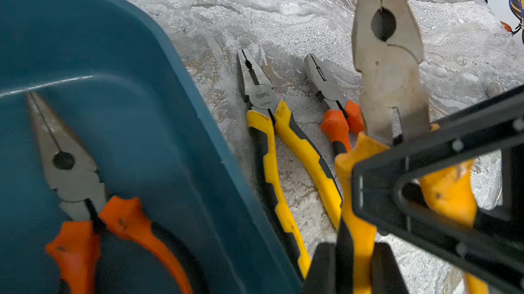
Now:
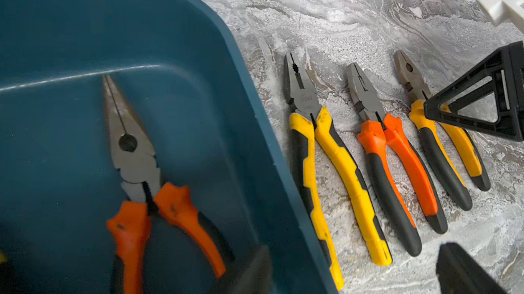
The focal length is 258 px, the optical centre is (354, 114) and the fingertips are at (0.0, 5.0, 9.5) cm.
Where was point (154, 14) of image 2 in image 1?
[78, 21]
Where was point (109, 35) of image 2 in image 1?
[28, 48]
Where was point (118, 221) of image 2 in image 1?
[58, 244]
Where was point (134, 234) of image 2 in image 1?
[79, 254]
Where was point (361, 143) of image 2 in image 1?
[325, 133]
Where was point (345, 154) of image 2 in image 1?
[307, 146]
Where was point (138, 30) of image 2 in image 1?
[63, 40]
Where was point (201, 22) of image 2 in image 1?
[131, 25]
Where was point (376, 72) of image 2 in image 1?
[336, 61]
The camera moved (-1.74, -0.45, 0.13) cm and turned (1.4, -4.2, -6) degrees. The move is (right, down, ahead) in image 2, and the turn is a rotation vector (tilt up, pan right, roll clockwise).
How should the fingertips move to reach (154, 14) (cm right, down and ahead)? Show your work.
In image 1: (78, 21)
Lens distortion: small, but non-square pixels can throw off triangulation
Depth ≈ 15.0 cm
Right of the camera ≈ -11.7 cm
Down from the camera ≈ -5.4 cm
From the fingertips = (right, down, depth) - fingertips = (-11.7, -5.4, 15.0) - (0.0, 5.0, 9.5) = (-11.7, -10.4, 5.5) cm
Would the fingertips close on that exact spot? no
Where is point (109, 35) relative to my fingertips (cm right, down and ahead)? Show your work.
In image 1: (28, 48)
Lens distortion: small
Corrected for the turn = (28, 48) rotated by (-1.4, 4.2, 6) degrees = (82, 30)
Shift in x = 82 - 109 = -27 px
Pixels from centre = 82 - 354 = -272 px
Depth = (focal length · move right - pixels from centre · move ahead) / shift = (258 · (-1.74) - (-272) · 0.13) / (-27) = (-448.92 - (-35.36)) / (-27) = -413.56 / (-27) = 15.3 cm
Right of the camera ≈ -14.6 cm
Down from the camera ≈ -4.4 cm
From the fingertips = (right, down, depth) - fingertips = (-14.6, -4.4, 15.3) - (0.0, 5.0, 9.5) = (-14.6, -9.4, 5.8) cm
Would the fingertips close on that exact spot? no
